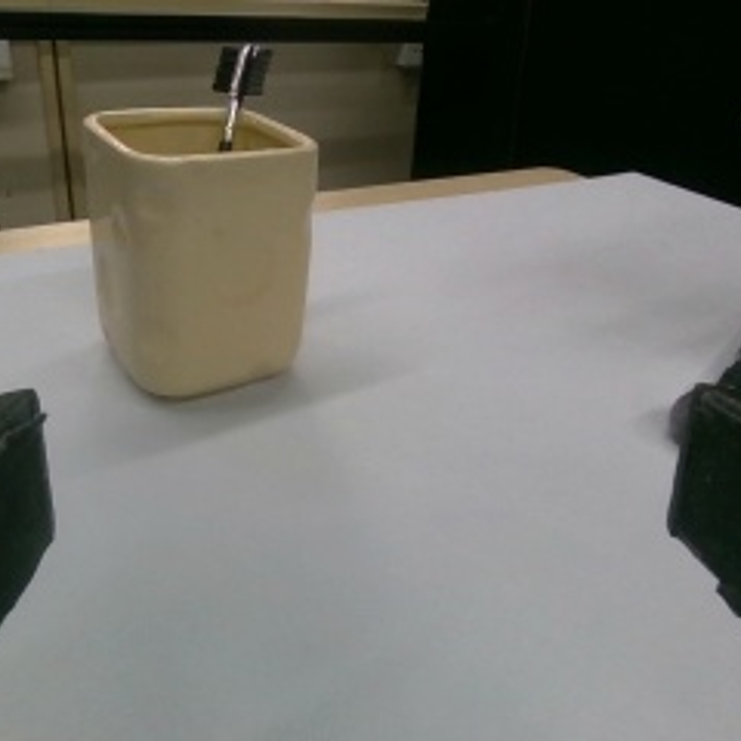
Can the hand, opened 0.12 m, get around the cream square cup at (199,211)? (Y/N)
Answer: Y
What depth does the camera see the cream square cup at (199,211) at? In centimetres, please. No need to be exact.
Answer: approx. 25 cm
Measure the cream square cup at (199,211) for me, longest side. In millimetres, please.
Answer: approx. 133 mm
